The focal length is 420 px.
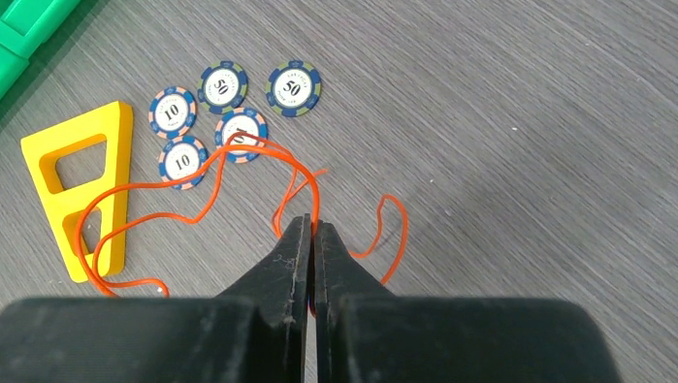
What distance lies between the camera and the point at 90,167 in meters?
0.322

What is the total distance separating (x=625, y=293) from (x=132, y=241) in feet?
1.055

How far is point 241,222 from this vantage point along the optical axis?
29.1 cm

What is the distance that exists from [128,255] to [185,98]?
0.412 feet

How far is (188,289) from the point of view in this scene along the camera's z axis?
11.62 inches

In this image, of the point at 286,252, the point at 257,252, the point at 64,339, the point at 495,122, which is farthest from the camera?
the point at 257,252

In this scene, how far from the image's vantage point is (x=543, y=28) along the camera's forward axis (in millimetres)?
259

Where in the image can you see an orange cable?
(246, 144)

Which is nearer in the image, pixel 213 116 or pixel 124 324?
pixel 124 324

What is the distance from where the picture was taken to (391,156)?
0.272 m

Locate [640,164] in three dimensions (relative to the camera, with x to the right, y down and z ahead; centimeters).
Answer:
(16.9, -1.5, 24.1)

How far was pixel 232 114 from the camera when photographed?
29.7 cm

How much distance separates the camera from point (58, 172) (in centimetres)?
32.9

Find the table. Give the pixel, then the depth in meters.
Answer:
(537, 93), 0.256 meters

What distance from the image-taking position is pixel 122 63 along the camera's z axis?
1.068ft

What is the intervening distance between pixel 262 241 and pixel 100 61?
0.675 feet

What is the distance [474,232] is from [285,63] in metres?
0.169

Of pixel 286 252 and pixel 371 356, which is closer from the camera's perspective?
pixel 371 356

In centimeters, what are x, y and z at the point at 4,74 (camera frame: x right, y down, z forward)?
(-26.2, -9.2, 31.2)
